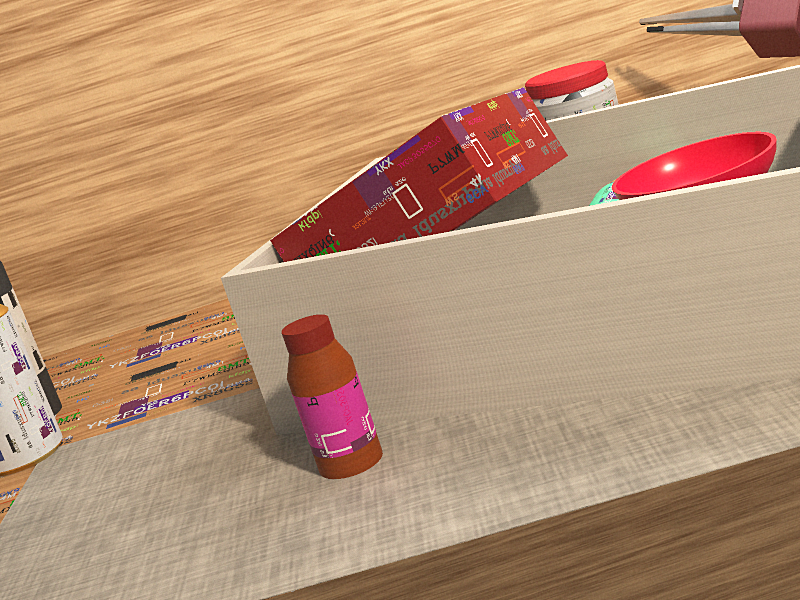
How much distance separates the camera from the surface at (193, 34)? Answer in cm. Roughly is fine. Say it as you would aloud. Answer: One hundred eighteen centimetres
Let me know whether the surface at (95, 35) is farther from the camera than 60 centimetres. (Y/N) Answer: Y
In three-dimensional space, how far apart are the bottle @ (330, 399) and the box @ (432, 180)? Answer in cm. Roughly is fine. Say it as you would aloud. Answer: Sixteen centimetres
